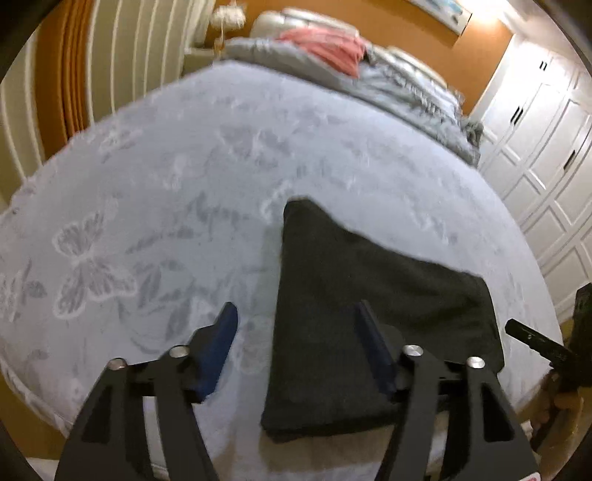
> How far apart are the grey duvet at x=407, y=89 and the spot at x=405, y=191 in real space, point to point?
123.8 cm
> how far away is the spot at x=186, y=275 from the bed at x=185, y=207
8.3 cm
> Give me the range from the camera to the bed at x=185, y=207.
22.7 cm
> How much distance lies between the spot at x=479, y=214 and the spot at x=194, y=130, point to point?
80.2 cm
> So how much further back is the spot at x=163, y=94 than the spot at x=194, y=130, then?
8.0 cm
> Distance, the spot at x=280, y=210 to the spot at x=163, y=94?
48.9 cm
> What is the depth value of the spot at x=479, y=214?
56.1 cm
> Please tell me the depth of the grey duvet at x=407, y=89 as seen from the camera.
109.0 cm
